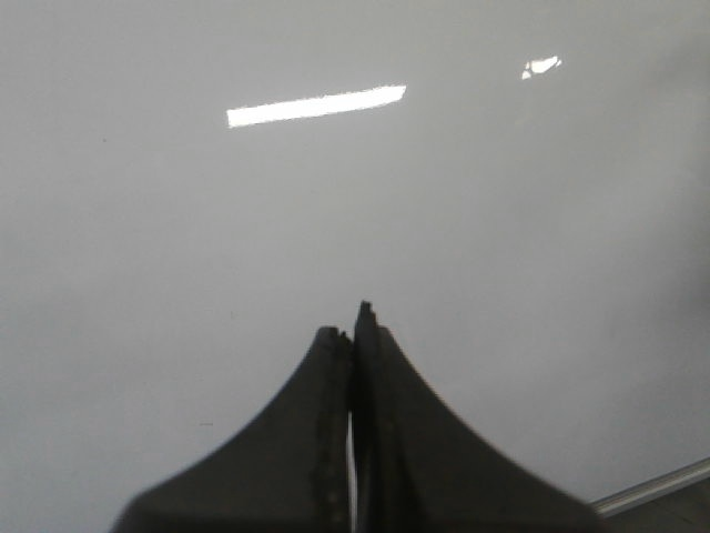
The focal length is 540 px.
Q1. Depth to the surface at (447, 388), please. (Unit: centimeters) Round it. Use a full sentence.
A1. The camera sees the surface at (447, 388) at a depth of 39 cm.

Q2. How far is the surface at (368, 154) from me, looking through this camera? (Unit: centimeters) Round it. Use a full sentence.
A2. The camera sees the surface at (368, 154) at a depth of 35 cm.

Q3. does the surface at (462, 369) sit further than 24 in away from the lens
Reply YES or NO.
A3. NO.

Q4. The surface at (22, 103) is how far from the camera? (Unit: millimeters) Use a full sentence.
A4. The camera sees the surface at (22, 103) at a depth of 296 mm.

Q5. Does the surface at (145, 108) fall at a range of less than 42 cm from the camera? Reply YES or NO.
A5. YES.

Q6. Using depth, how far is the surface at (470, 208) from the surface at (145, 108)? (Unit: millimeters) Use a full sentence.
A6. Taking depth into account, the surface at (470, 208) and the surface at (145, 108) are 216 mm apart.

